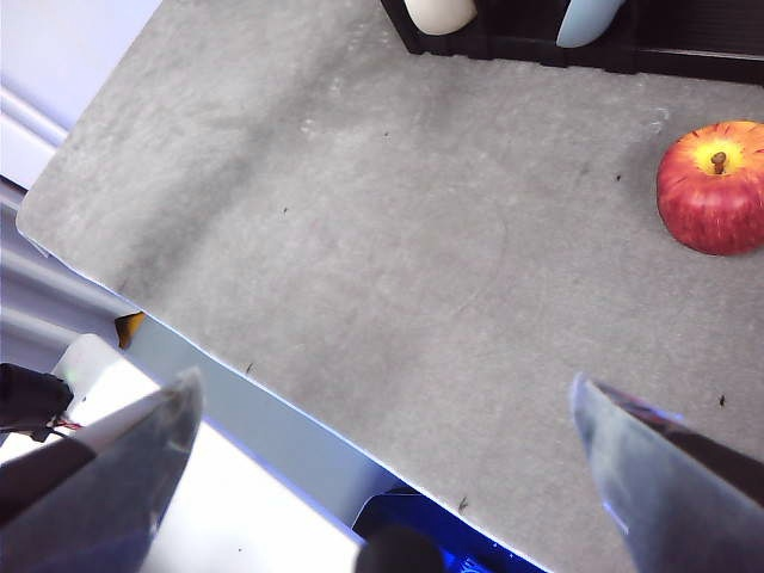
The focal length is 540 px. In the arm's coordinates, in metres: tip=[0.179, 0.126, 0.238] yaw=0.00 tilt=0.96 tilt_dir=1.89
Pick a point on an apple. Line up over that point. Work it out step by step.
Apple: at (712, 170)
Spot straight below the gripper: (547, 511)
Gap right in the picture ≈ 0.123 m
Gap up in the picture ≈ 0.161 m
Picture right, in the arm's axes = (cos(yaw), sin(yaw)) = (cos(0.00), sin(0.00)) = (1.000, 0.000)
Picture up, in the arm's axes = (-sin(yaw), cos(yaw)) = (0.000, 1.000)
Move = gap right · picture right + gap up · picture up = 0.123 · (1.000, 0.000) + 0.161 · (0.000, 1.000) = (0.123, 0.161) m
Goal = tip + move = (0.179, 0.126) + (0.123, 0.161) = (0.302, 0.287) m
Length of the move = √(0.123² + 0.161²) = 0.203 m
Already lined up (within 0.02 m)? 0.203 ≥ 0.02, so no
